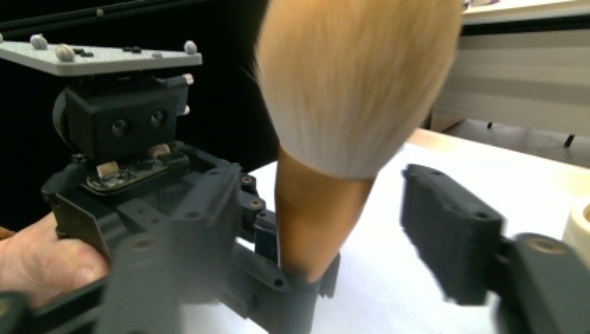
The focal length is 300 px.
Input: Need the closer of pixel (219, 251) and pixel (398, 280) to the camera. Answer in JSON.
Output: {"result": "pixel (219, 251)"}
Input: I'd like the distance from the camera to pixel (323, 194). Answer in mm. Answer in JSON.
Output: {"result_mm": 68}
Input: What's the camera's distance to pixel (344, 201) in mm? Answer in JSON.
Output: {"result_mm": 69}
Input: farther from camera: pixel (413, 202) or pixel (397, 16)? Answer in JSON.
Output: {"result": "pixel (413, 202)"}
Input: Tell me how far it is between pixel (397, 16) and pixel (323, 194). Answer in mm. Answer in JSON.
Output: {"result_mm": 38}
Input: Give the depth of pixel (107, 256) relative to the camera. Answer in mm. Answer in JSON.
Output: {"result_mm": 95}
